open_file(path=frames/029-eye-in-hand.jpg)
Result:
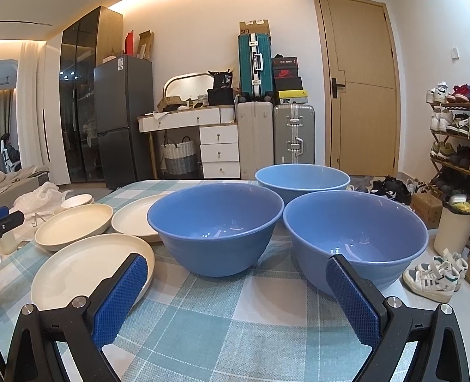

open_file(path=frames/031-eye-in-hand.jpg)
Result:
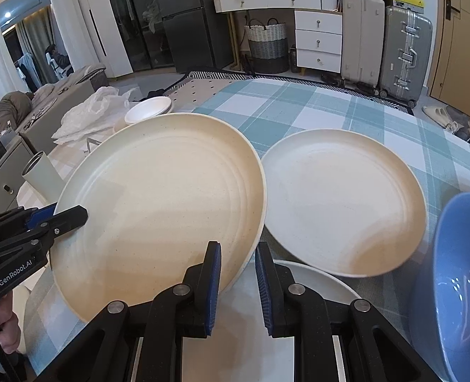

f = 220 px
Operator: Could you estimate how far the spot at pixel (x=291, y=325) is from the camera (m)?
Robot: 0.06
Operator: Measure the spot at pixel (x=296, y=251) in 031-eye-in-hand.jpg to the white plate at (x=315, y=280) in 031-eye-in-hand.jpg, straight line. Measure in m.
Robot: 0.04
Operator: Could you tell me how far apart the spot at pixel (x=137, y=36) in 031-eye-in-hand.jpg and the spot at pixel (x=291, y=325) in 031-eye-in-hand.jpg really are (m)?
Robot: 3.34
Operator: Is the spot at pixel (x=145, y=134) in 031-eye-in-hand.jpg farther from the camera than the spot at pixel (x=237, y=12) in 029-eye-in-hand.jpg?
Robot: no
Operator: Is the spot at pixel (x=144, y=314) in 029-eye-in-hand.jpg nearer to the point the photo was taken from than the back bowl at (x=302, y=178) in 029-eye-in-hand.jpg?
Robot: yes
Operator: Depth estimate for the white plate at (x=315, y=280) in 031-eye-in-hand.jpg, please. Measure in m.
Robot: 0.16
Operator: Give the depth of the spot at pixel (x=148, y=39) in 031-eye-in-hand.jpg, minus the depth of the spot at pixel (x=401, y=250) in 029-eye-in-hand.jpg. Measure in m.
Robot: 1.97
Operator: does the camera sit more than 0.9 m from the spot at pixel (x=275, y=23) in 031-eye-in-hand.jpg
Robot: yes
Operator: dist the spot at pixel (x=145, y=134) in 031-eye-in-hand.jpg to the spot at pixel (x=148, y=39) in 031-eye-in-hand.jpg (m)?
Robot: 2.96
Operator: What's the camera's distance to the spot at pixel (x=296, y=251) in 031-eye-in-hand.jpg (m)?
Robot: 0.20
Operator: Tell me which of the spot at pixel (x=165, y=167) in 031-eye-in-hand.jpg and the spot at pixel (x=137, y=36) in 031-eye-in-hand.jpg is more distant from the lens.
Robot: spot at pixel (x=137, y=36) in 031-eye-in-hand.jpg
